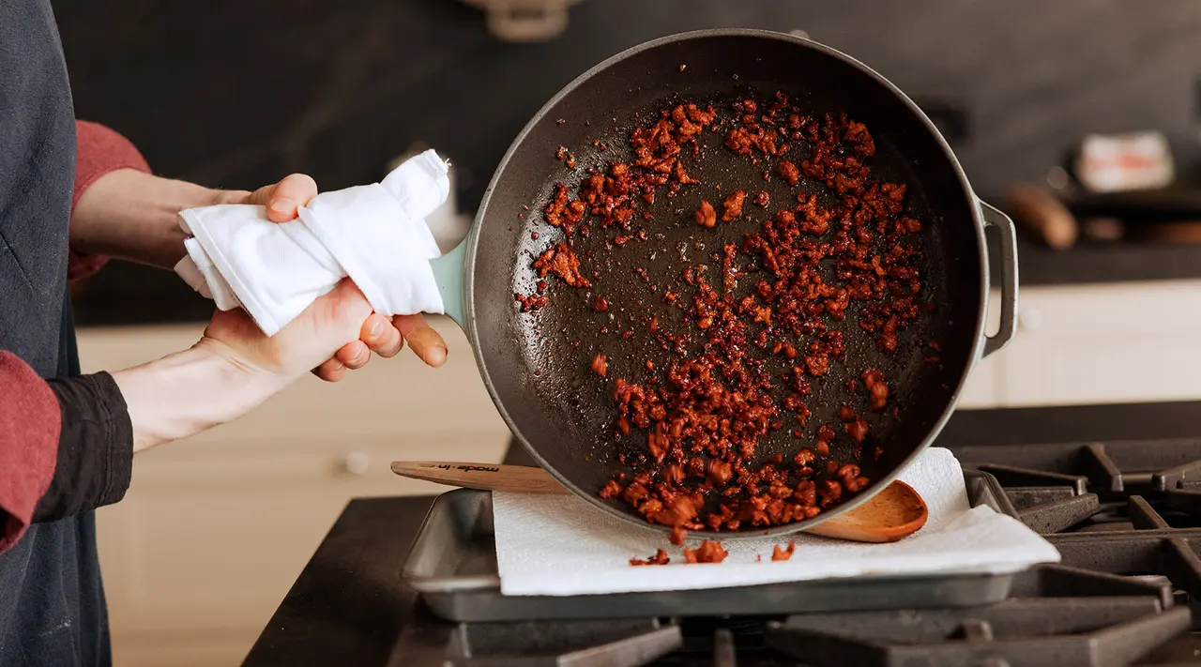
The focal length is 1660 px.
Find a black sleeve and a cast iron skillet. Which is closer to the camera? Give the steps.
Black sleeve: pixel (89, 447), depth ≈ 89.8 cm
Cast iron skillet: pixel (567, 324), depth ≈ 103.4 cm
Compare the depths: 89.8 < 103.4
Closer to the camera: black sleeve
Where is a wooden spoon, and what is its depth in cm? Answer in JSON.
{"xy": [849, 526], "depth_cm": 96.7}
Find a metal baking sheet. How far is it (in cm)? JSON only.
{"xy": [479, 597], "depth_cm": 89.0}
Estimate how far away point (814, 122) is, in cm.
102.8
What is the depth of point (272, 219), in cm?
97.2
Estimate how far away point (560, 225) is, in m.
1.04
